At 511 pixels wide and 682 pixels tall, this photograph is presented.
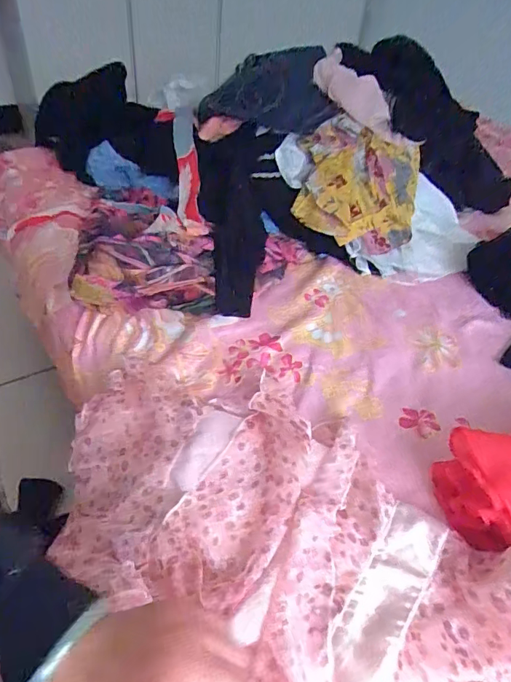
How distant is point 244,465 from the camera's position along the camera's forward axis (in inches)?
20.23

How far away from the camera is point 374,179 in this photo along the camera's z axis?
84.5cm

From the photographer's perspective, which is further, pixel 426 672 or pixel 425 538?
pixel 425 538

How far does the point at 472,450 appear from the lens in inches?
18.77

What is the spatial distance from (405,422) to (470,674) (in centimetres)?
27.0

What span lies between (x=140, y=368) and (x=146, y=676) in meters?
0.392

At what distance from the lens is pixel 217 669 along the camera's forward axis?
0.281 meters

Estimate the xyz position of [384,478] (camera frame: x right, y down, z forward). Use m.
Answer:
(0.138, 0.147, 0.507)

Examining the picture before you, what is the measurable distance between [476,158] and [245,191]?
0.575 meters

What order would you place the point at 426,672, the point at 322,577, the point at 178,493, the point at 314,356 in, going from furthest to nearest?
the point at 314,356 → the point at 178,493 → the point at 322,577 → the point at 426,672

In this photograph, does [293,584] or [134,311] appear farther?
[134,311]

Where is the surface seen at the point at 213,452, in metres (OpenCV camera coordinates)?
(-0.046, 0.122, 0.519)

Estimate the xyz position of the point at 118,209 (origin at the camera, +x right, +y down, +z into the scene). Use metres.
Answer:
(-0.246, -0.235, 0.848)

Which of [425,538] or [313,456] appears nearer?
[425,538]

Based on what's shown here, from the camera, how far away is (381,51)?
91.7 cm

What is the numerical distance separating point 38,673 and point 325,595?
0.813 feet

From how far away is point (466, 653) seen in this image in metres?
0.393

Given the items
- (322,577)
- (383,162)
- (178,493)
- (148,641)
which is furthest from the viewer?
(383,162)

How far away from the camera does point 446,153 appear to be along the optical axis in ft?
3.359

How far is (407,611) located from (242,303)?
0.451 metres

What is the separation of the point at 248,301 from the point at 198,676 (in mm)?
524

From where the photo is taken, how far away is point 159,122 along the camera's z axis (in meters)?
1.088

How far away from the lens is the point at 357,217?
0.848 meters
